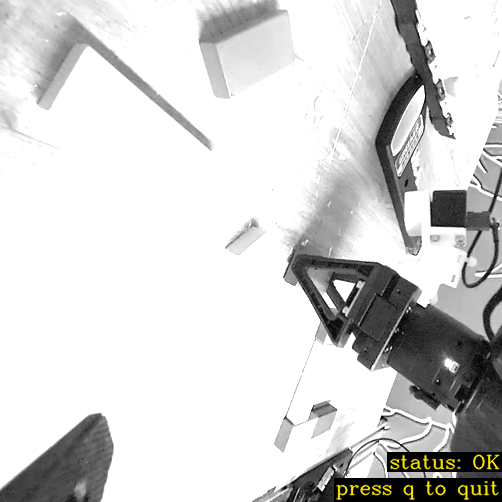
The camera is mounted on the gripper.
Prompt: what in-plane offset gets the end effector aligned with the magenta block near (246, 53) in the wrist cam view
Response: Jog 0.018 metres to the left and 0.084 metres up.

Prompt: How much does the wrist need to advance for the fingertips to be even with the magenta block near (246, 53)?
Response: 0.156 metres from the fingertips.

